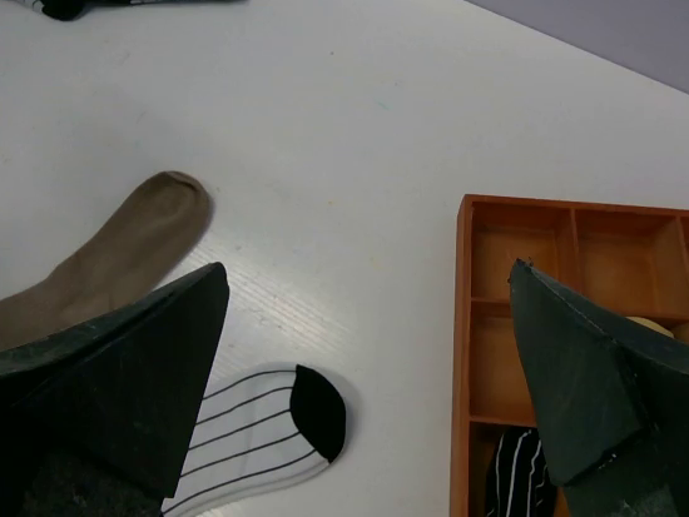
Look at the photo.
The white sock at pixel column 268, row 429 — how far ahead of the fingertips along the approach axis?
Around 3.1 cm forward.
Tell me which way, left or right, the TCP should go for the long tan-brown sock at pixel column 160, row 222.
Confirmed: left.
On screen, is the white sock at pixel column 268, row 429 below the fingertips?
Yes.
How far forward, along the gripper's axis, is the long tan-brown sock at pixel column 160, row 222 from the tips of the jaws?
About 19.6 cm along the axis.
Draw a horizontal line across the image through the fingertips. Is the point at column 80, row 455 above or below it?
In the image, the point at column 80, row 455 is below the fingertips.
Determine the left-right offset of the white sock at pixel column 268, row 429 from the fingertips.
Roughly 8.3 cm left.
